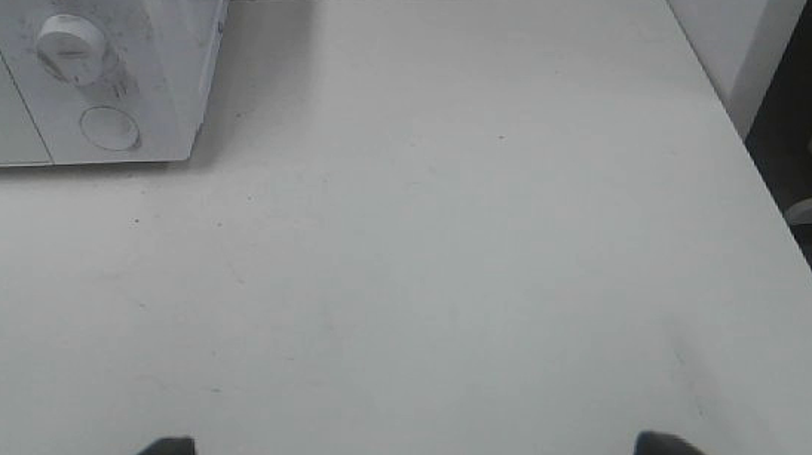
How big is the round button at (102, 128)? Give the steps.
True size: about 3.5 cm
Edge pixels: (82, 128), (137, 128)
Apparent size = 137 - 82 = 55 px
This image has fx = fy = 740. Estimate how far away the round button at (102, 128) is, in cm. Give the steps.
Depth = focal length * true size / apparent size = 740 * 3.5 / 55 = 47.1 cm
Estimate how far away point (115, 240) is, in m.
0.49
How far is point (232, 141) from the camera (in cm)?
55.9
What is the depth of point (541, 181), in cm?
52.7
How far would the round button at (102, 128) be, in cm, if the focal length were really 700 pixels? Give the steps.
Depth = focal length * true size / apparent size = 700 * 3.5 / 55 = 44.5 cm
